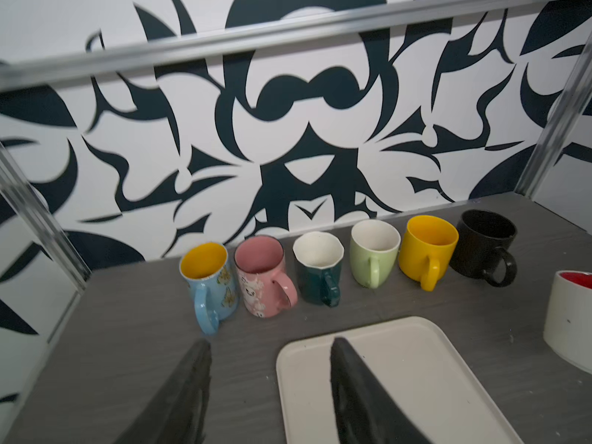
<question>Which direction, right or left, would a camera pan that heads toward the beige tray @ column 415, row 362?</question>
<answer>right</answer>
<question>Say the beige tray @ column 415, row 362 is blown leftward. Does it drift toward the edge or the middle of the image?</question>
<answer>the middle</answer>
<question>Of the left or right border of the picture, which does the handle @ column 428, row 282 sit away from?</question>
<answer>left</answer>
